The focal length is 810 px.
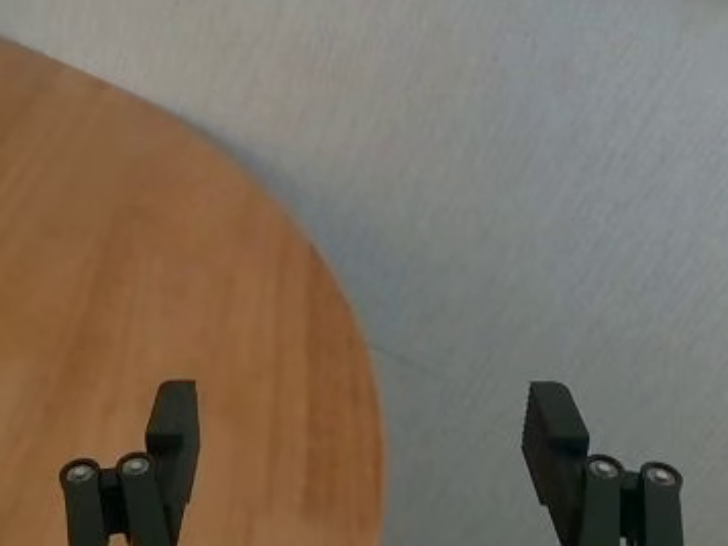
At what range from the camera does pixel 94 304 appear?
0.380m

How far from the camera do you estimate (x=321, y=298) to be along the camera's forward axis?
45.1cm

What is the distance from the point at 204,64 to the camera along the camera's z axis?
552 millimetres

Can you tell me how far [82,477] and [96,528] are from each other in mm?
12

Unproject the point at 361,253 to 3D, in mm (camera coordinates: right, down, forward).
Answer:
(-2, -15, 601)

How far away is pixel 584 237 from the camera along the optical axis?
0.559 meters

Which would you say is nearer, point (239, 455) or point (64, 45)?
point (239, 455)

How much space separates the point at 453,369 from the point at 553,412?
47.4 cm

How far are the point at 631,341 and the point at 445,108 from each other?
8.43 inches

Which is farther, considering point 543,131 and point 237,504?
point 543,131

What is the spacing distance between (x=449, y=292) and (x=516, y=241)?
64 millimetres

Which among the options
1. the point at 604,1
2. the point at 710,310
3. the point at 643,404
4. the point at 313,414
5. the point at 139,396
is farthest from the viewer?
the point at 643,404

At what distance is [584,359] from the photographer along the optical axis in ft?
1.989

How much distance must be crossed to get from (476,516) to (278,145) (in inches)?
14.00

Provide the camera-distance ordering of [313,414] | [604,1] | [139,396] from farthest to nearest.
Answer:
1. [604,1]
2. [313,414]
3. [139,396]

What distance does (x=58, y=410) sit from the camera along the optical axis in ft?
1.055

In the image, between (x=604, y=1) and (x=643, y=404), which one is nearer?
(x=604, y=1)

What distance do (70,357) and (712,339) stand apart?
0.434 meters

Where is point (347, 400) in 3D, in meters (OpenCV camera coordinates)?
(-0.008, 0.060, 0.393)

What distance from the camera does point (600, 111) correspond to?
0.514 meters

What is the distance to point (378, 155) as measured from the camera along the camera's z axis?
1.838 feet

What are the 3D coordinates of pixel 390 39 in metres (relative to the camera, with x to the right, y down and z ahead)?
(0.017, -0.153, 0.518)

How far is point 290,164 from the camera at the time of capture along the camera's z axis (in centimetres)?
57.7
